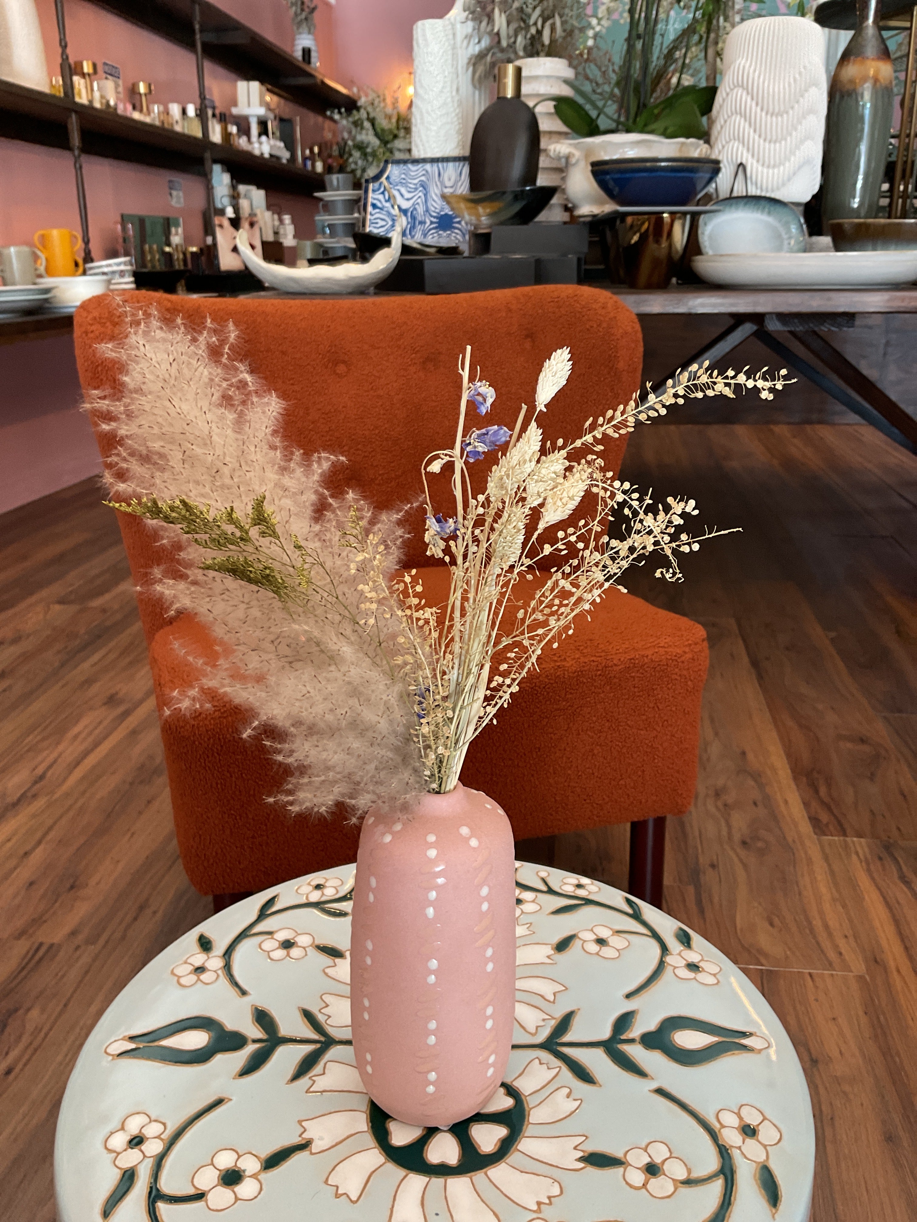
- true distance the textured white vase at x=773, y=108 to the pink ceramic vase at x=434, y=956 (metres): 1.66
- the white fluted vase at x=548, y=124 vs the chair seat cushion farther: white fluted vase
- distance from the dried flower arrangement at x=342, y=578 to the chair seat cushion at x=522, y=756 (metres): 0.47
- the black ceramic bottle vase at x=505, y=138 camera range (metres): 2.12
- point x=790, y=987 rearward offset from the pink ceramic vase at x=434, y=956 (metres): 0.45
